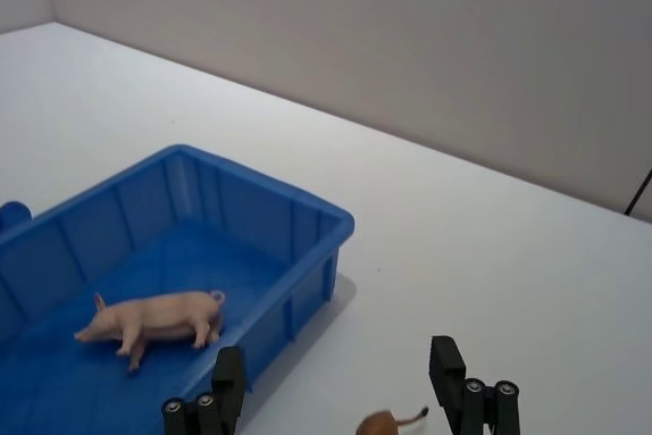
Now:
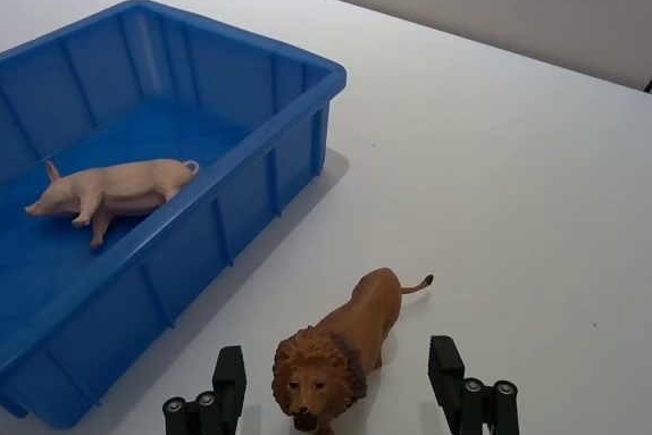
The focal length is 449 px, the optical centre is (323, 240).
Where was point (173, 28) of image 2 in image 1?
[207, 170]
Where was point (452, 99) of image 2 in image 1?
[450, 222]
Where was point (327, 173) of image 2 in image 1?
[336, 298]
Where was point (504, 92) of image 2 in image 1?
[497, 215]
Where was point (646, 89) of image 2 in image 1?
[627, 211]
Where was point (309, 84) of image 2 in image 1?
[322, 230]
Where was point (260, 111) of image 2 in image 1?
[279, 241]
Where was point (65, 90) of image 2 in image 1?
[113, 224]
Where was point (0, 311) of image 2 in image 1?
[47, 433]
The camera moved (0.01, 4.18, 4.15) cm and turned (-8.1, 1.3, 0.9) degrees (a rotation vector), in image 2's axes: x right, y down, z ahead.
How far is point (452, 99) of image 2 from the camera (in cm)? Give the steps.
In image 1: (450, 222)
Lens distortion: small
Corrected for the turn = (450, 222) rotated by (8.1, -1.3, -0.9) degrees = (440, 156)
Disparity in y = 156 − 99 = 57 px
Pixels from centre = 156 − 240 = -84 px
Depth = (focal length × move down − pixels from centre × move ahead) / disparity = (449 × 4.18 − (-84) × 4.15) / 57 = (1876.82 − (-348.6)) / 57 = 2225.42 / 57 = 39.0 cm
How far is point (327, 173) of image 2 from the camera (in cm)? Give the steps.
In image 1: (336, 298)
Lens distortion: small
Corrected for the turn = (336, 298) rotated by (8.1, -1.3, -0.9) degrees = (326, 234)
Disparity in y = 234 − 173 = 61 px
Pixels from centre = 234 − 240 = -6 px
Depth = (focal length × move down − pixels from centre × move ahead) / disparity = (449 × 4.18 − (-6) × 4.15) / 61 = (1876.82 − (-24.9)) / 61 = 1901.72 / 61 = 31.2 cm
